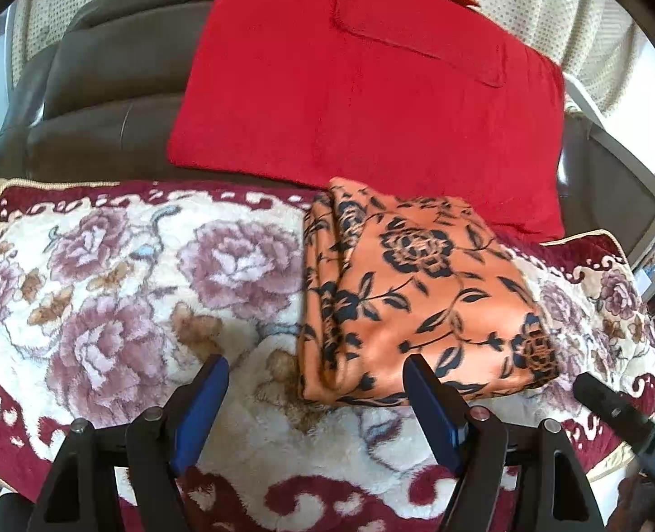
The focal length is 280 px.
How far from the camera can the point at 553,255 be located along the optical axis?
0.477 m

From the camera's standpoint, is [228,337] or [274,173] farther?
[274,173]

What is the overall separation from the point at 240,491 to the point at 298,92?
1.676ft

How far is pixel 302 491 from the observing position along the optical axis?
5.71 inches

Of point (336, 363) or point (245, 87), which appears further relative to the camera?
point (245, 87)

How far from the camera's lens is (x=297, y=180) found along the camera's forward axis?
0.437 metres

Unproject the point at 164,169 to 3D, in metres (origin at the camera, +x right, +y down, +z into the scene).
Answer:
(-0.263, -0.163, 0.381)

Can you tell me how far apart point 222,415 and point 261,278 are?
138mm

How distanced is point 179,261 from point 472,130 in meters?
0.544

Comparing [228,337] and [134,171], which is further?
[134,171]

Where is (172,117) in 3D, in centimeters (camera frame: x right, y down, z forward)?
(-24.8, -24.9, 35.7)

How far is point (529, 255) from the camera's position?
43.9 centimetres

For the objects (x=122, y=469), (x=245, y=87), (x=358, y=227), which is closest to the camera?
(x=122, y=469)

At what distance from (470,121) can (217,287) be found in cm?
53.0

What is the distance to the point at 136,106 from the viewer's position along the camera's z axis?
0.344 metres

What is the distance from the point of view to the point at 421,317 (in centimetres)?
20.8

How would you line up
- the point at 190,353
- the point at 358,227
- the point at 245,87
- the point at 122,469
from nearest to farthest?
the point at 122,469 < the point at 190,353 < the point at 358,227 < the point at 245,87

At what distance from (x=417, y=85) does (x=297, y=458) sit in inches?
22.24

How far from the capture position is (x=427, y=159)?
0.456 meters

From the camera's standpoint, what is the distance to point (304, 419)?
0.611 ft

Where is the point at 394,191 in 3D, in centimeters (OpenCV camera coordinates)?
(11.7, -13.1, 46.5)

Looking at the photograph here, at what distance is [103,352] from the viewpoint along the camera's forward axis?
0.169m

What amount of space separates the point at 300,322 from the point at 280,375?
5.5 cm
